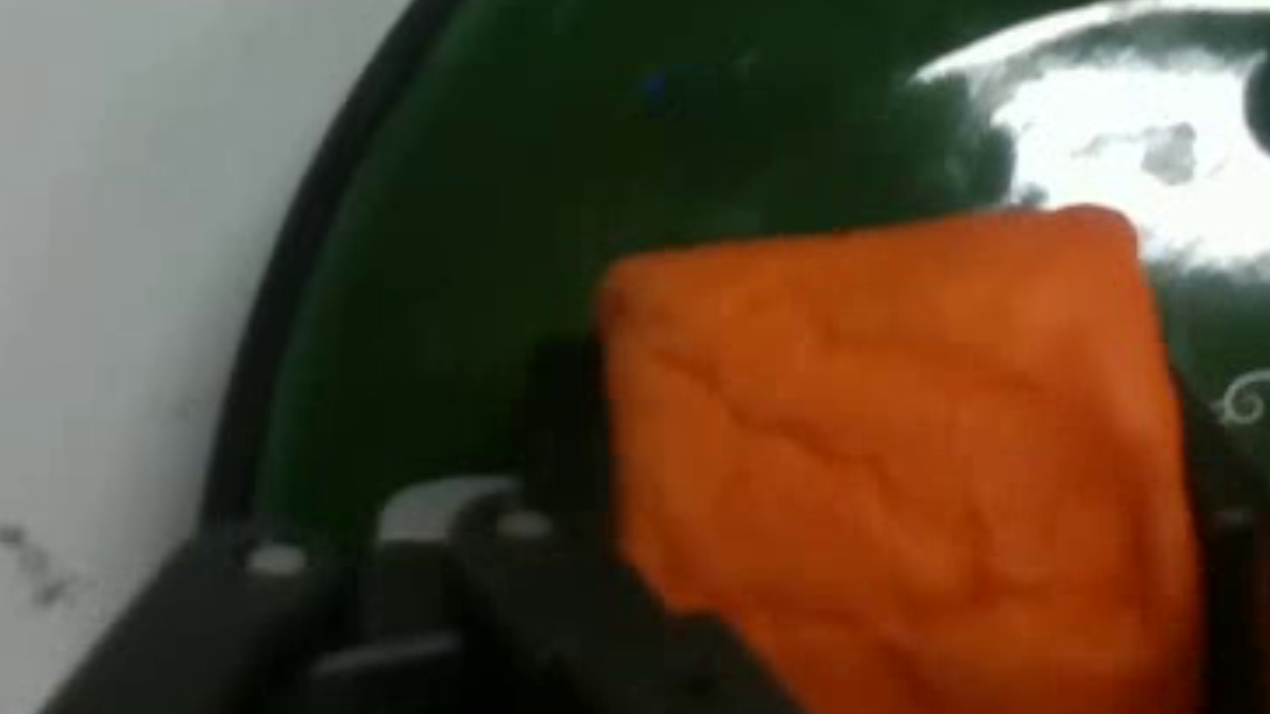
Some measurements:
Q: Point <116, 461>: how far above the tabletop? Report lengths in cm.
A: 0.0
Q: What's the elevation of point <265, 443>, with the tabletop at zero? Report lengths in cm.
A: 2.9
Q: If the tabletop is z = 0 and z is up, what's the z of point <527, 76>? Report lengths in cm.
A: 2.4
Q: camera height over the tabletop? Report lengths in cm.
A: 23.1
